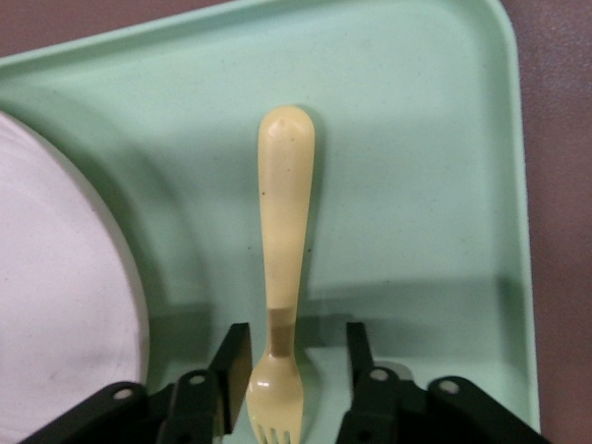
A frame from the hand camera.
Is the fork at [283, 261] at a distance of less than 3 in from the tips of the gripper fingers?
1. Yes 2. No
1. Yes
